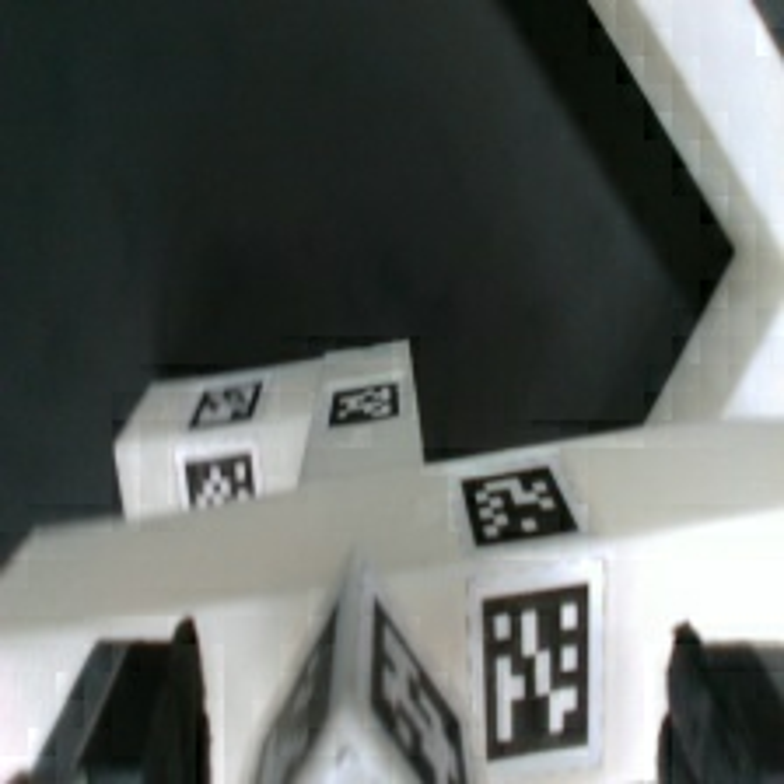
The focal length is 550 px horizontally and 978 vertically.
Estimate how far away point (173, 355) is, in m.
0.195
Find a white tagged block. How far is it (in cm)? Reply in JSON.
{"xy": [365, 421], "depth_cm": 14.9}
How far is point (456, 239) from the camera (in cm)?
19.3
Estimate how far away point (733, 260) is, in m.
0.195
